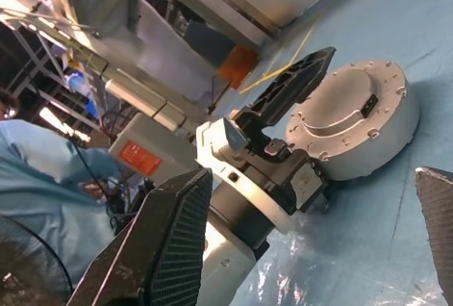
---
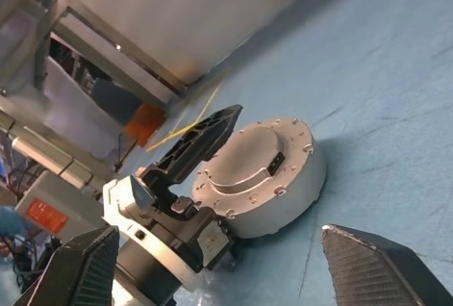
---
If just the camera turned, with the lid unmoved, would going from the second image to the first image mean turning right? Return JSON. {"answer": "no"}
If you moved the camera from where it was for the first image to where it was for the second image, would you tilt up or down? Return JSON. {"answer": "up"}
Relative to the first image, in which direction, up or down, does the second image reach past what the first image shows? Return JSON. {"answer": "up"}
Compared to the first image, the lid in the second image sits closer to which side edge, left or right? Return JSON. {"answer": "left"}
